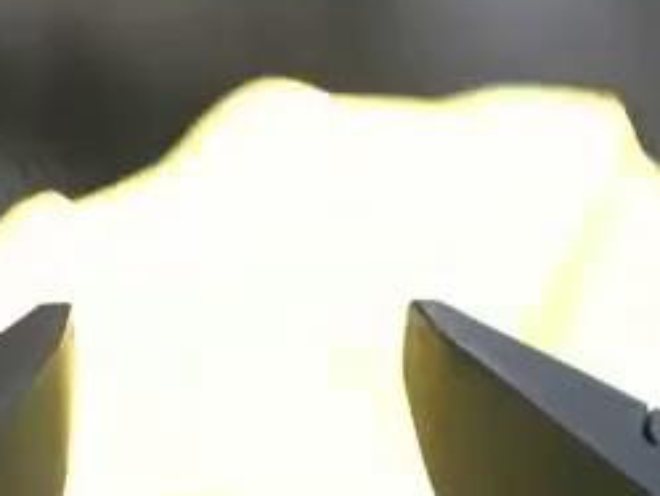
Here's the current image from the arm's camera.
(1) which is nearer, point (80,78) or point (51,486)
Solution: point (51,486)
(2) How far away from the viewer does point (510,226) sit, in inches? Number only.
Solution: 8.4
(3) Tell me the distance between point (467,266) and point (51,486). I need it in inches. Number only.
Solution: 5.3
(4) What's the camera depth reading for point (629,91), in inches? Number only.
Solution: 10.8
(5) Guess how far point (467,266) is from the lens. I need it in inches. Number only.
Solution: 8.2
